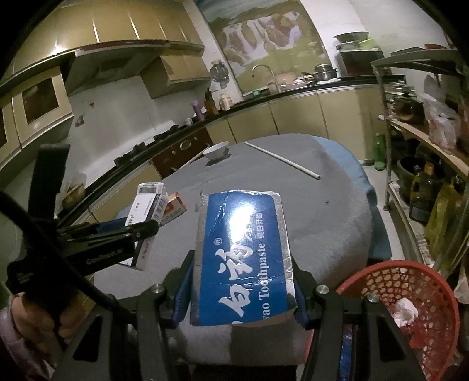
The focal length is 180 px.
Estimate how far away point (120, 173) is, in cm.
71.1
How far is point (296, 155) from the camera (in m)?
0.489
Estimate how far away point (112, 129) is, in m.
1.121
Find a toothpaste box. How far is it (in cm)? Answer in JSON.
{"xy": [243, 273], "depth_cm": 8.6}
